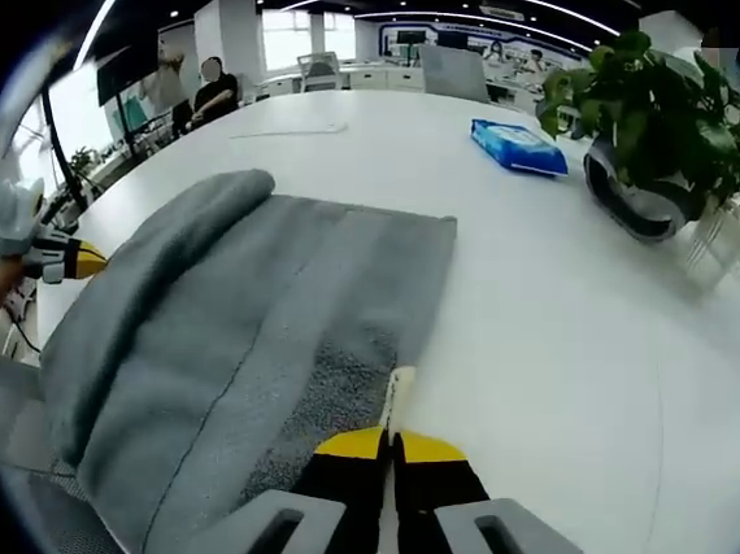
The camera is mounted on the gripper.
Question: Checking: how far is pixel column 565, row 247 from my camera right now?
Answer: That's 0.21 m.

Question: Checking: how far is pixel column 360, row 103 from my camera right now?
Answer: That's 0.66 m.

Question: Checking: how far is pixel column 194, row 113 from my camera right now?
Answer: That's 1.65 m.

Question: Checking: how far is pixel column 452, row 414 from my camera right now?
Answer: That's 0.12 m.

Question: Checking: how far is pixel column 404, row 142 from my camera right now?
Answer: That's 0.39 m.

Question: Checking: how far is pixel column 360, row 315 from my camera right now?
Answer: That's 0.15 m.

